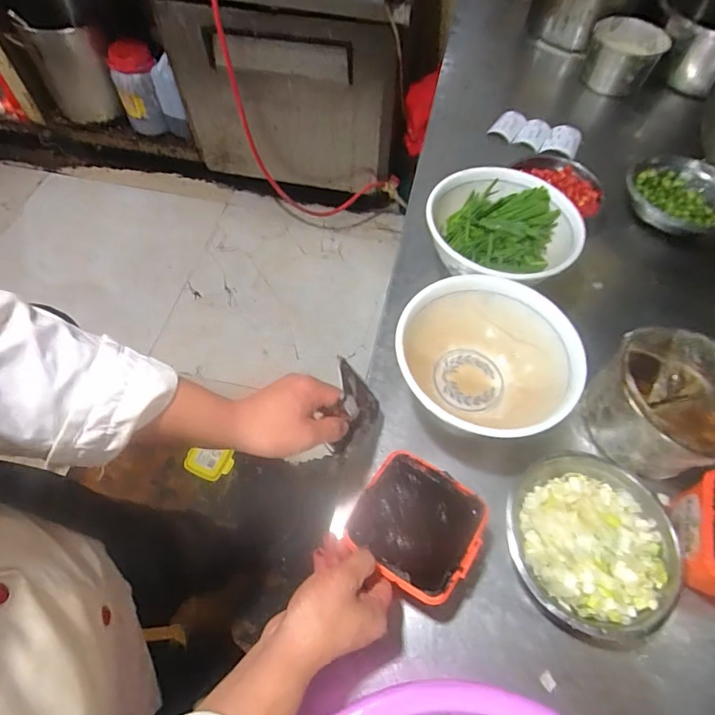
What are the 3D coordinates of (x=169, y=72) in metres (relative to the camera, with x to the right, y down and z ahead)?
(-0.624, -0.944, 1.520)

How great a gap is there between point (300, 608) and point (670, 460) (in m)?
0.42

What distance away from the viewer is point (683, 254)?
2.450ft

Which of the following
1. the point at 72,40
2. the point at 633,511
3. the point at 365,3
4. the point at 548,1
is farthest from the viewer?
the point at 72,40

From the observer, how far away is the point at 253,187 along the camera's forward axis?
1.87 meters

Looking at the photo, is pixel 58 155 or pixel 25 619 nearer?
pixel 25 619

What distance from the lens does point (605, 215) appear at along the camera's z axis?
824mm

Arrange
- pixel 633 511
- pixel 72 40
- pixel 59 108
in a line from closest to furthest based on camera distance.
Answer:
pixel 633 511 → pixel 72 40 → pixel 59 108

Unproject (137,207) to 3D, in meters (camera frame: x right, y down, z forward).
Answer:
(-0.924, -0.628, 1.919)

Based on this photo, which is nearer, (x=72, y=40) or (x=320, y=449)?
(x=320, y=449)

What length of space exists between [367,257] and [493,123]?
37.39 inches

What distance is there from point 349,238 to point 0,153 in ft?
5.14

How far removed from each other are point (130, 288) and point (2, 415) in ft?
5.24

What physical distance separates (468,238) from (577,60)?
70.8cm

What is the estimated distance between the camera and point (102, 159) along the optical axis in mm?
1968

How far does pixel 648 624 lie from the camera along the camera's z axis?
0.44 metres

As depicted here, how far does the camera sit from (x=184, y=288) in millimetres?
1734

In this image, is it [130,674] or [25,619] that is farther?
[130,674]

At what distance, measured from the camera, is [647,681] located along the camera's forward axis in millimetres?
460

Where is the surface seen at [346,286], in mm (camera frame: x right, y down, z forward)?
(-44, -273, 1771)

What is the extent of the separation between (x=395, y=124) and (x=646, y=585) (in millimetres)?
1547

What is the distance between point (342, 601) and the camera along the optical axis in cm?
36.0

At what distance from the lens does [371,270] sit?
70.94 inches
